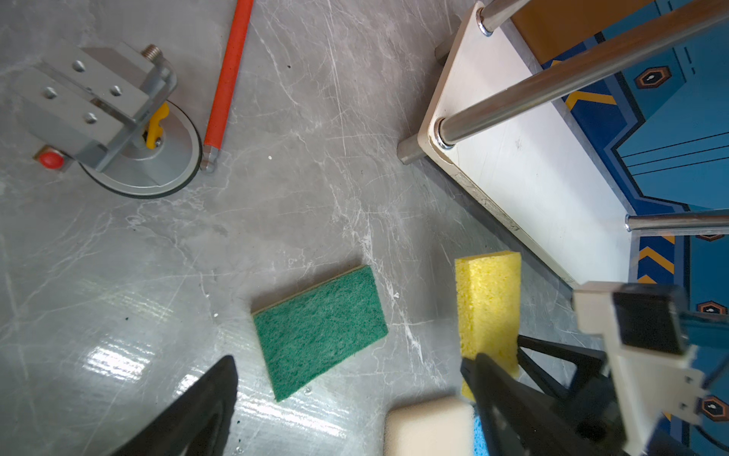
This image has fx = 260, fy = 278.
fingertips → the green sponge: 13.4 cm.
